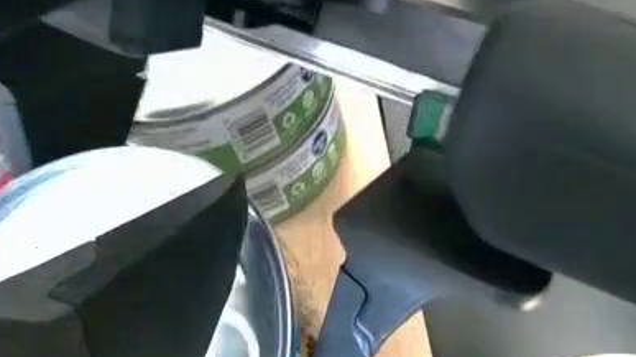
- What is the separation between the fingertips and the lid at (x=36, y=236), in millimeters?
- Around 96 mm, I'd say.
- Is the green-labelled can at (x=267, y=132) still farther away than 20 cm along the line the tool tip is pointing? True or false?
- False
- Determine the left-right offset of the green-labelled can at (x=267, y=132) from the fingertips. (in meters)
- Something like 0.051 m to the left.
